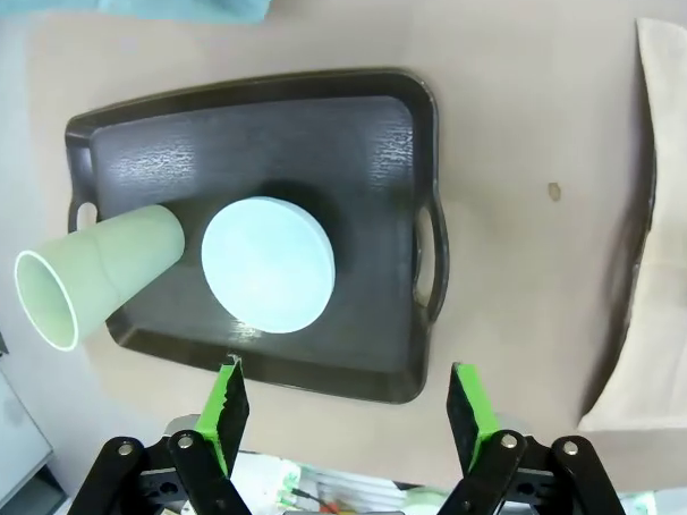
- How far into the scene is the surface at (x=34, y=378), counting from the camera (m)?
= 2.544
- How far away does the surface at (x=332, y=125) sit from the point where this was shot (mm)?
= 317
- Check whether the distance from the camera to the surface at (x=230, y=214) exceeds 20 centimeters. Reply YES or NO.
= YES
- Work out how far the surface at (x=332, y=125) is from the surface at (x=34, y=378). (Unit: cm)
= 347.9
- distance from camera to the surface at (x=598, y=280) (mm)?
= 300
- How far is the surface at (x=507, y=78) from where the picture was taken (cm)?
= 26.8
